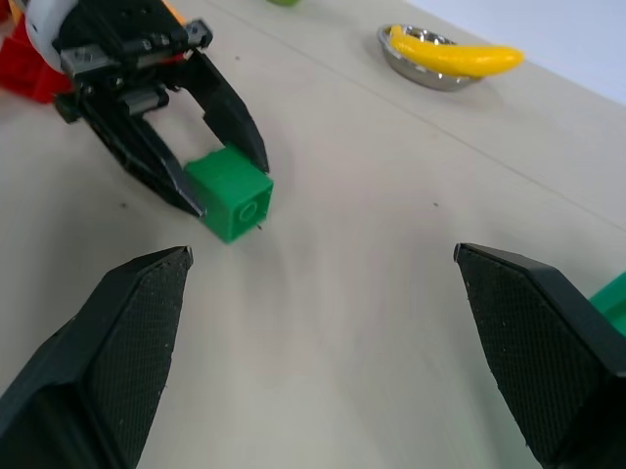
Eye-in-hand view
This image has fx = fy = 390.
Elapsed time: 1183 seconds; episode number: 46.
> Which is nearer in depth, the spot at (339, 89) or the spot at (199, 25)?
The spot at (199, 25)
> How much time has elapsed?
1183 seconds have elapsed.
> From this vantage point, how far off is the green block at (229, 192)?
199 mm
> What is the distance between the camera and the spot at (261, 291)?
201 mm
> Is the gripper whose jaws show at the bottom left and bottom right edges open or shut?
That gripper is open, with a wide gap between its jaws.
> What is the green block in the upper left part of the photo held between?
It is held between the black fingers of another robot gripper.
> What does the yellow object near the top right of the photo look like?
It looks like a banana, possibly a toy one.
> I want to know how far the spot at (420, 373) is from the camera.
187 mm
